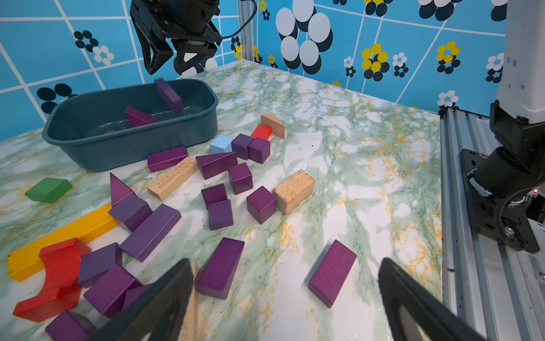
* **Euclidean distance the surface at column 108, row 19 to the surface at column 60, row 30 (m):** 0.089
* **the surface at column 150, row 47 ↔ the surface at column 290, row 54 distance (m):** 0.575
* **the surface at column 443, row 12 depth estimate (m):** 0.472
* **straight-line distance the surface at column 443, row 12 to the surface at column 281, row 72 (m):** 0.459
* **estimated depth of the surface at column 150, row 47 (m):** 0.247
* **the surface at column 301, row 82 depth (from camera) (m):** 0.631
* **farther one between the surface at column 108, row 19 and the surface at column 290, row 54:** surface at column 290, row 54
* **d_depth(the surface at column 281, row 72, the surface at column 60, row 30) (m):** 0.317
